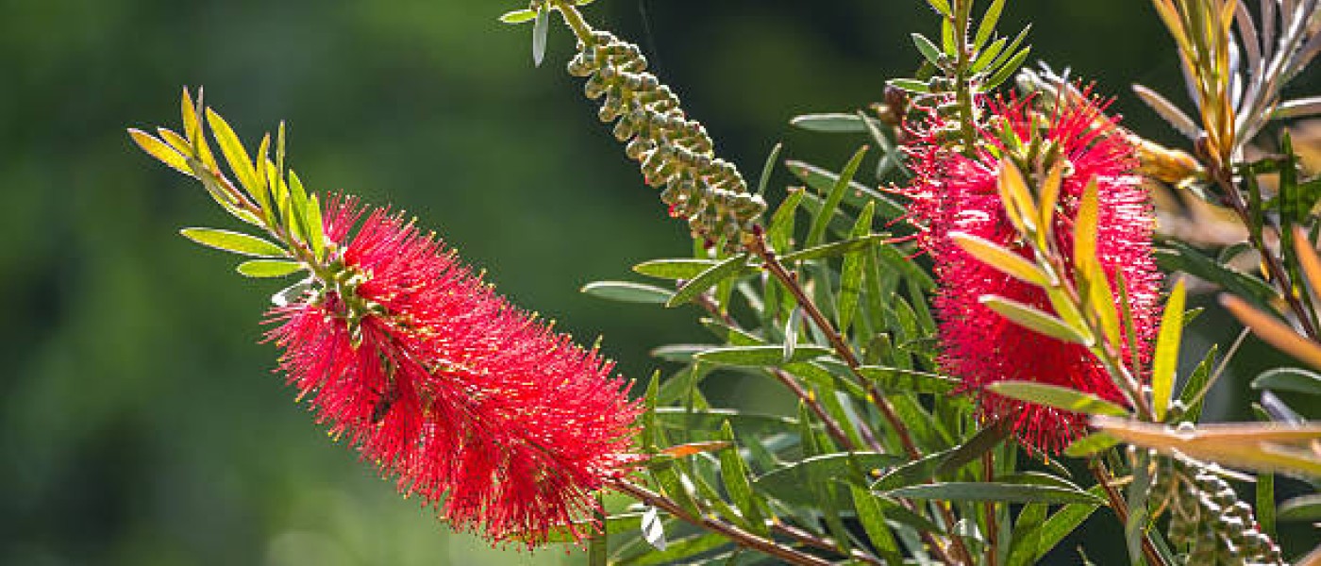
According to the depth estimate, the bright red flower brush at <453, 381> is 616 mm from the camera.
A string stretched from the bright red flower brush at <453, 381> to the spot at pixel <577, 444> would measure 49 mm.
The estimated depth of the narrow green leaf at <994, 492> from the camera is 571 mm.
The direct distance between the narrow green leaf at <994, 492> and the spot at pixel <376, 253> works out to 186 mm.
